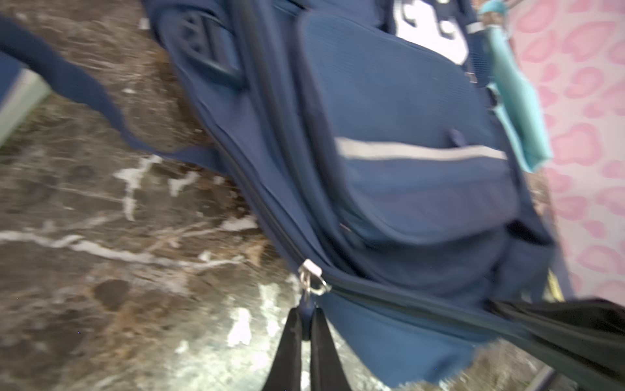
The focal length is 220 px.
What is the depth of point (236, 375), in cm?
15.0
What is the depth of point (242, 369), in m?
0.152
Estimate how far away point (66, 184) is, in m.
0.126
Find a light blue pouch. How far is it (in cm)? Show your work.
Position in the image: (517, 109)
Opposite edges: (485, 39), (544, 163)
Span in pixels = √((544 - 485)² + (163 - 39)²) = 137 px
True span ≈ 21.3 cm
Distance = focal length × true span / span in pixels = 220 × 21.3 / 137 = 34.2 cm
